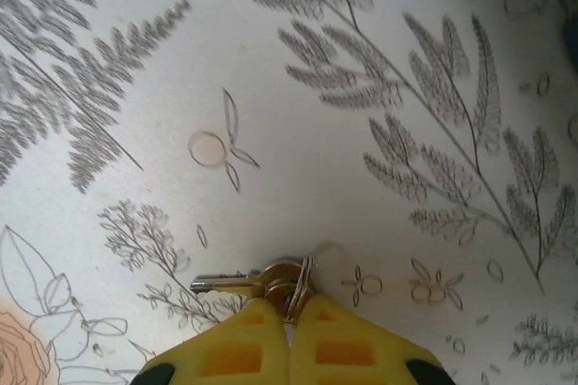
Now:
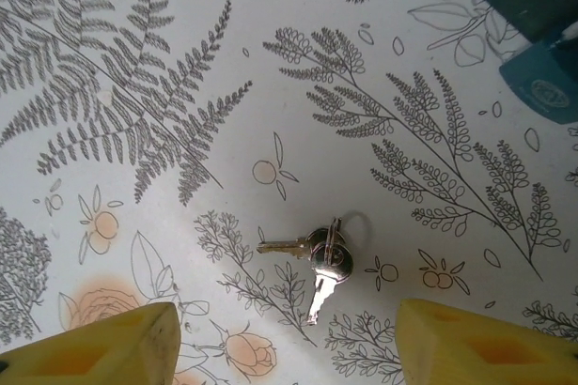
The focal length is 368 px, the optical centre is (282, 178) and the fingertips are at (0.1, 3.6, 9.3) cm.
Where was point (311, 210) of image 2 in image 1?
[275, 208]
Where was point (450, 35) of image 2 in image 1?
out of view
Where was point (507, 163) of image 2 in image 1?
[539, 157]
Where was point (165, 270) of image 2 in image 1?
[58, 280]
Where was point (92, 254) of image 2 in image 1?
out of view
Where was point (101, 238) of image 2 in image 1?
out of view
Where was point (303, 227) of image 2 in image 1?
[262, 230]
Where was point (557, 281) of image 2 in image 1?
[560, 294]
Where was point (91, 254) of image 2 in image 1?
out of view
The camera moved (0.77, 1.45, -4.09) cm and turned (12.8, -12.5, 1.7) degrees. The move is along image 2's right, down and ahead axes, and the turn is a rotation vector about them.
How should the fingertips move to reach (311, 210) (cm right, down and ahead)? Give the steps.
In image 1: (275, 208)
Lens distortion: small
With the camera's turn undone = (275, 208) rotated by (-12.8, 12.5, -1.7) degrees = (360, 295)
Disparity in y = 295 - 210 = 85 px
Pixels from centre = 295 - 178 = 117 px
Depth = (focal length · move down - pixels from centre · move ahead) / disparity = (368 · 1.45 - 117 · (-4.09)) / 85 = (533.6 - (-478.53)) / 85 = 1012.13 / 85 = 11.9 cm
Right of the camera = (x - centre x) · depth / focal length = (311 - 282) · 11.9 / 368 = 0.9 cm
Down from the camera = (y - centre y) · depth / focal length = (210 - 178) · 11.9 / 368 = 1.0 cm
From the fingertips = (right, down, depth) - fingertips = (0.9, 1.0, 11.9) - (0.1, 3.6, 9.3) = (0.8, -2.6, 2.6) cm
If I closed now, would that point be between the fingertips? no
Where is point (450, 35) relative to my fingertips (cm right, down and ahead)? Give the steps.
In image 1: out of view, so can't triangulate
Depth ≈ 10.9 cm
Right of the camera = (x - centre x) · depth / focal length = (450 - 282) · 10.9 / 368 = 5.0 cm
Down from the camera = (y - centre y) · depth / focal length = (35 - 178) · 10.9 / 368 = -4.2 cm
From the fingertips = (right, down, depth) - fingertips = (5.0, -4.2, 10.9) - (0.1, 3.6, 9.3) = (4.9, -7.8, 1.6) cm
If I closed now, would that point be between the fingertips? no
